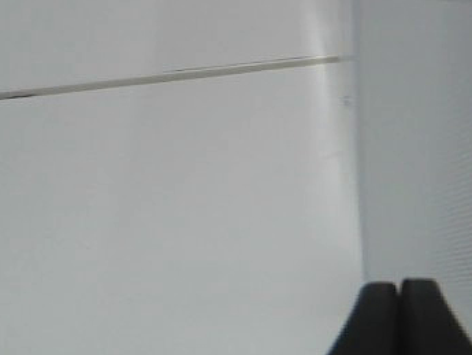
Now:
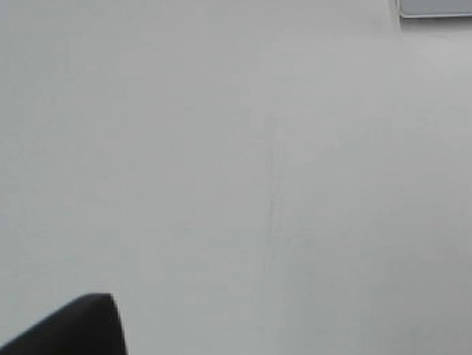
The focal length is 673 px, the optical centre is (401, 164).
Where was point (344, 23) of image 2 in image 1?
[311, 342]
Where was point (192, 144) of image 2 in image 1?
out of view
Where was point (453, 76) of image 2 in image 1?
out of view
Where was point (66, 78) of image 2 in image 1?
out of view
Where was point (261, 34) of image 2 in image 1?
out of view
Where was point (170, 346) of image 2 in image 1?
out of view
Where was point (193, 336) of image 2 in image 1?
out of view
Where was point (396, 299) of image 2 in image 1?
out of view
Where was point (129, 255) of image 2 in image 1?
out of view
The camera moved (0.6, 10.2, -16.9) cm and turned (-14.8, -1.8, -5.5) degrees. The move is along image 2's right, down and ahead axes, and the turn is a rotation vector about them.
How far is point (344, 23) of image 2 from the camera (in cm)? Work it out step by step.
In image 1: (311, 342)
Lens distortion: small
Corrected for the turn = (311, 342) rotated by (14.8, 1.8, 5.5) degrees = (327, 156)
Disparity in y = 156 - 23 = 133 px
Pixels from centre = 156 - 164 = -8 px
Depth = (focal length * move down - pixels from centre * move ahead) / disparity = (673 * 10.2 - (-8) * (-16.9)) / 133 = (6864.6 - 135.2) / 133 = 6729.4 / 133 = 50.6 cm
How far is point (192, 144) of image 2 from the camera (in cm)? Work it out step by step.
In image 1: out of view, so can't triangulate
Depth by eye ≈ 44.7 cm
